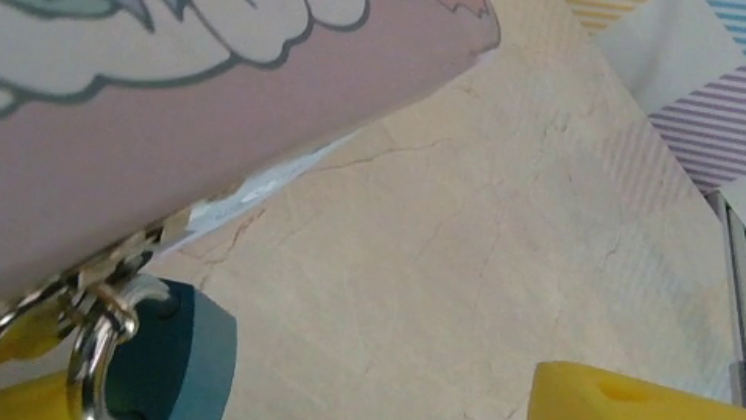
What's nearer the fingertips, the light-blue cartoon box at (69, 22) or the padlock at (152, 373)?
The padlock — that one's closer.
